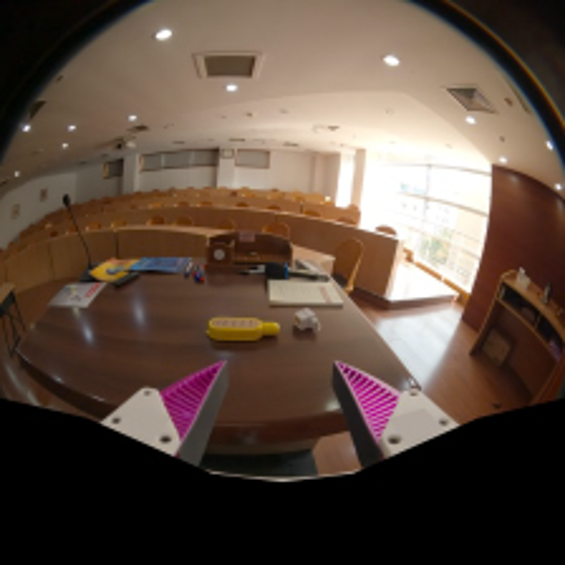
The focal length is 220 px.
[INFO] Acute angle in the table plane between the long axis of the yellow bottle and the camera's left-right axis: 9 deg
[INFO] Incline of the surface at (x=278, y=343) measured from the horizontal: 0 deg
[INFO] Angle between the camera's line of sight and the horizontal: 24 deg
